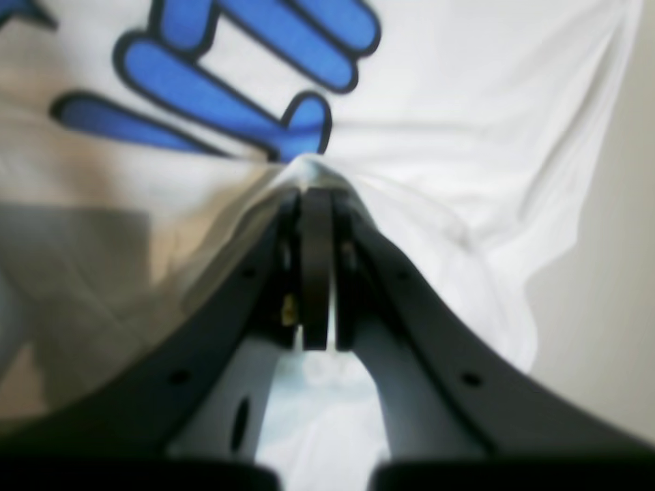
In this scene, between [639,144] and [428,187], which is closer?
[428,187]

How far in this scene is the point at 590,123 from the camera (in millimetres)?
193

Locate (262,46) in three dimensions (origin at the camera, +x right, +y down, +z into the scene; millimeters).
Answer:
(-23, -70, 131)

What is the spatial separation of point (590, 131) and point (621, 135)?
2.6 centimetres

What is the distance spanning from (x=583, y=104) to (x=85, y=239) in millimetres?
228

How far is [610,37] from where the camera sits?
190 millimetres

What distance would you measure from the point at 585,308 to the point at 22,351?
0.850 ft

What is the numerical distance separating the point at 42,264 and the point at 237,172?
0.219 ft

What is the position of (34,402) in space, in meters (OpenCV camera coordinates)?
(-0.093, 0.050, 0.117)

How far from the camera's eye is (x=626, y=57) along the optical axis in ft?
0.65

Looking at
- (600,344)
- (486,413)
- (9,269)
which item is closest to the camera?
(486,413)

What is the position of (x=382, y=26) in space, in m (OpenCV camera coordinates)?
(0.022, -0.086, 0.147)

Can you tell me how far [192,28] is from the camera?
0.401 feet

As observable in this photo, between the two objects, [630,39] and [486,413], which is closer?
[486,413]

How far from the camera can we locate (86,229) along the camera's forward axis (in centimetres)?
11.8

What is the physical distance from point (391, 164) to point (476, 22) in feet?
0.26

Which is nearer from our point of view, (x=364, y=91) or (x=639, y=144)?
(x=364, y=91)

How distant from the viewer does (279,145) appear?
5.41 inches

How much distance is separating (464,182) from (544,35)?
8.6cm

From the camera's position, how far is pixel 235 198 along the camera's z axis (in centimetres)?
12.9

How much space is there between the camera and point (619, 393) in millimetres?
231

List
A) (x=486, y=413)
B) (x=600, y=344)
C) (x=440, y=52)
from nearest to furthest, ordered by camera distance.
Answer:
(x=486, y=413) < (x=440, y=52) < (x=600, y=344)

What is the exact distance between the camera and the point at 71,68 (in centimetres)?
11.1
